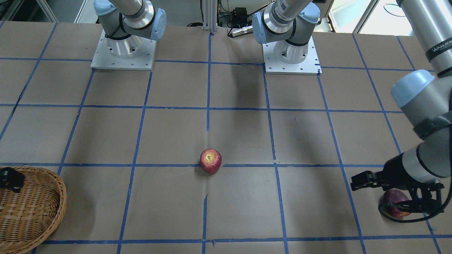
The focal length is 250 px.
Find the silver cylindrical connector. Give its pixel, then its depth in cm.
(247, 29), 117.4 cm
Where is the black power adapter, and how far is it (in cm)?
(239, 16), 222.0 cm
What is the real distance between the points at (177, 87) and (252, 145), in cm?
39.4
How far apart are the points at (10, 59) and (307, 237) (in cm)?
135.4
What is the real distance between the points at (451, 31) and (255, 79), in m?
0.651
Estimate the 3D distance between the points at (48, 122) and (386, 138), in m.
1.268
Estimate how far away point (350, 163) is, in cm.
87.9
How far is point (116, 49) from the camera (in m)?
1.036
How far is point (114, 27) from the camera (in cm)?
93.5
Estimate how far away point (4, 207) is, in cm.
73.6
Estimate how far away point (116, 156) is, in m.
0.855
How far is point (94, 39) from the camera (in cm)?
113.6
